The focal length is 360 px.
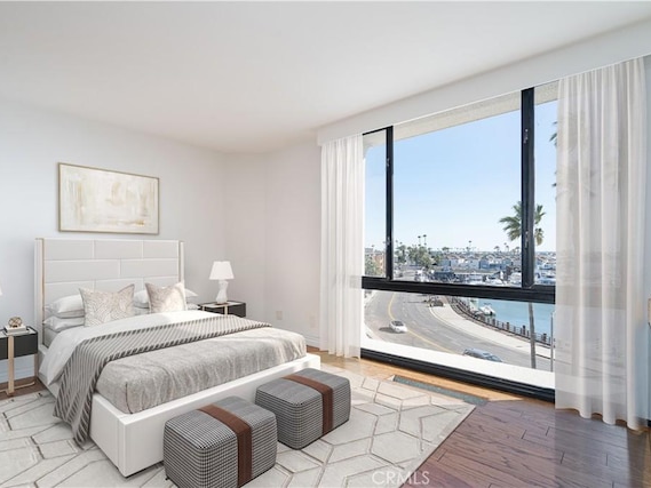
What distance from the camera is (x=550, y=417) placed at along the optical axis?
2.64 meters

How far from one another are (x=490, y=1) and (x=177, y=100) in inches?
109

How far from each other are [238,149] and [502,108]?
349 cm

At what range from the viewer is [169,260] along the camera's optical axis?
4.48 meters

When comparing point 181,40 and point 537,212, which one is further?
point 537,212

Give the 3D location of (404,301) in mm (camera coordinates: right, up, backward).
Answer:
(879, -635, -3956)

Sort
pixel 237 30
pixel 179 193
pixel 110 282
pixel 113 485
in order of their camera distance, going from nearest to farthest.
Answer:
1. pixel 113 485
2. pixel 237 30
3. pixel 110 282
4. pixel 179 193

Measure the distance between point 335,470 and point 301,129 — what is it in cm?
360

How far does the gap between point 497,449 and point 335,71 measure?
2985 mm

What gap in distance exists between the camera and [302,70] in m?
2.92

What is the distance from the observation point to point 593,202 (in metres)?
2.62

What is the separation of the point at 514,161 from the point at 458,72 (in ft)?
2.99

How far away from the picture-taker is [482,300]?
3365 millimetres

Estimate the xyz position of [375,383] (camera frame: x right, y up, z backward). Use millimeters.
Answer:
(477, -1318, -3365)

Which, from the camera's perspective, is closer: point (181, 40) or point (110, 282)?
point (181, 40)

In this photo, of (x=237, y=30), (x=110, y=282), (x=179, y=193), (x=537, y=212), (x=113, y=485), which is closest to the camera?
(x=113, y=485)

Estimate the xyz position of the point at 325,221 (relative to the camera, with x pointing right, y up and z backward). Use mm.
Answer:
(2, 281, -4367)

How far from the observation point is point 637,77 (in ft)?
8.02

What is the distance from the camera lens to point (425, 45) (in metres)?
2.57

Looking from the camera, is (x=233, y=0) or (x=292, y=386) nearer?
(x=233, y=0)

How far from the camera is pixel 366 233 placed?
4.25m

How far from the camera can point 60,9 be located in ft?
7.03

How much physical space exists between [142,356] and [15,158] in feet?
8.62
